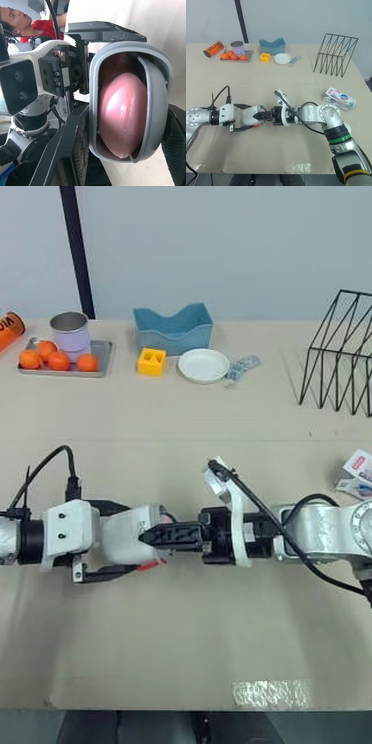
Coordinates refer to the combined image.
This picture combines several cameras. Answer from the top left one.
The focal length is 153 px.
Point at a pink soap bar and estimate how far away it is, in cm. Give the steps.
Position in the image: (121, 112)
Endpoints: (117, 156), (127, 72)
Apparent span = sqrt((127 - 117)^2 + (156 - 72)^2) = 85 px
Real span: about 4.2 cm
Depth = focal length * real span / apparent span = 153 * 4.2 / 85 = 7.6 cm
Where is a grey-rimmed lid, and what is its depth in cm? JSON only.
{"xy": [156, 82], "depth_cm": 6.4}
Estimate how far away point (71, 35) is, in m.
0.136
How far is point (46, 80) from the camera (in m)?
0.143
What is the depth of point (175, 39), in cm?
16.4
